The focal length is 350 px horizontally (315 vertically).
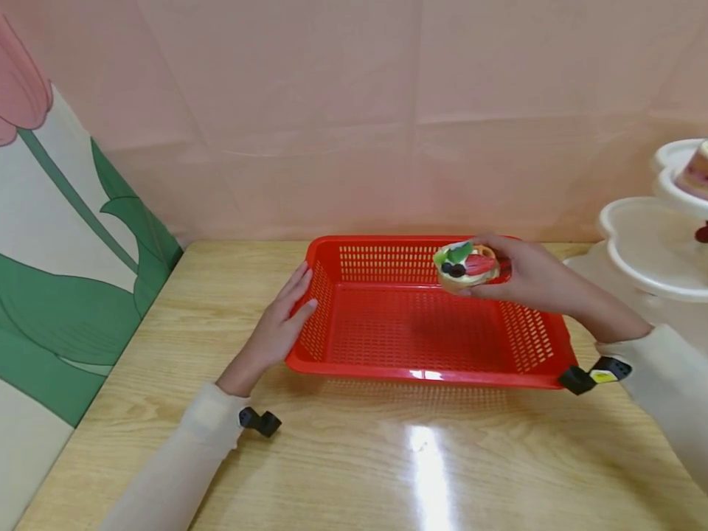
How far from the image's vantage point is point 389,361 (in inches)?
20.87

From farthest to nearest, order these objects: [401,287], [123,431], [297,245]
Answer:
[297,245] > [401,287] > [123,431]

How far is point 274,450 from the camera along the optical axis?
45.6 cm

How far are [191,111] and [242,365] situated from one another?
16.00 inches

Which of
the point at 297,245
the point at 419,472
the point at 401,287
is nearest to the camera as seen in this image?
the point at 419,472

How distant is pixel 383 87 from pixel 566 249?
48.7 cm

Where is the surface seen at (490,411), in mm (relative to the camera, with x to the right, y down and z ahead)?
(181, 216, 480)

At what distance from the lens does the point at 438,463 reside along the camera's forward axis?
0.435 metres

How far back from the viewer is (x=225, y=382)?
1.327 feet

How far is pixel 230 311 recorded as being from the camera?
0.622 meters

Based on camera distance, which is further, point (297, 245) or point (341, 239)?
point (297, 245)

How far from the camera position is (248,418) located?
0.403 m

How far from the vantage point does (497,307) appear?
1.968 ft

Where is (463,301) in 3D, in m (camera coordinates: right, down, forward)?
(0.187, 0.069, 0.616)

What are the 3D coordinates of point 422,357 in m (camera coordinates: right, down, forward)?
(0.102, 0.154, 0.534)

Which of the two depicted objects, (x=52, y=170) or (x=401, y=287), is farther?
(x=401, y=287)

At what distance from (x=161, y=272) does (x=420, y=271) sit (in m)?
0.509

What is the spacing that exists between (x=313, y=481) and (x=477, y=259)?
1.184 ft

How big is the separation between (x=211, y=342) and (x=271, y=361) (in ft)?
0.704

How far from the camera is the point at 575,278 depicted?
14.21 inches

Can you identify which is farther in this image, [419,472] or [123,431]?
[123,431]

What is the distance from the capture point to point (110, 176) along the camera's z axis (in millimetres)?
553

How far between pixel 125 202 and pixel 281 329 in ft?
1.289
